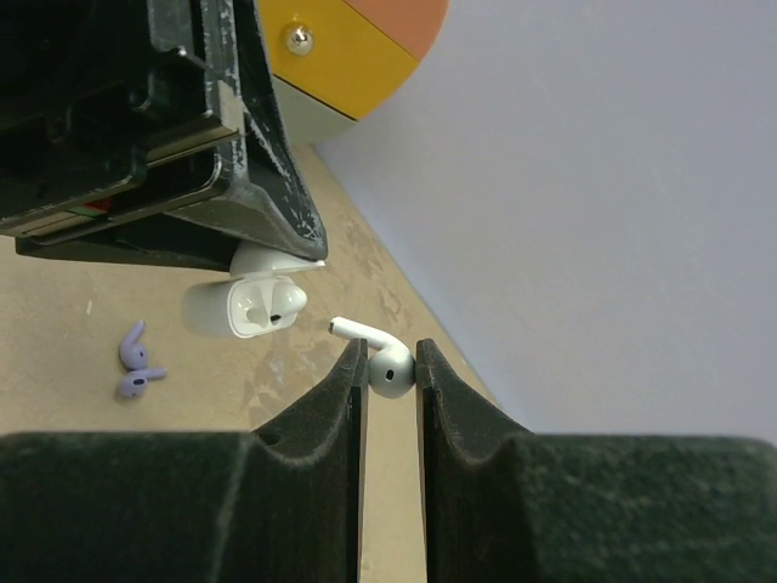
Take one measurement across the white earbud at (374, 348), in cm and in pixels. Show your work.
Real size ≈ 2.8 cm
Endpoints: (354, 322), (407, 390)
Size in the image = sqrt((407 - 354)^2 + (390 - 322)^2) = 86 px
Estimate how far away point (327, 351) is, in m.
0.43
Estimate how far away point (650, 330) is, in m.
0.54
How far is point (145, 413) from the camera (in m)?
0.29
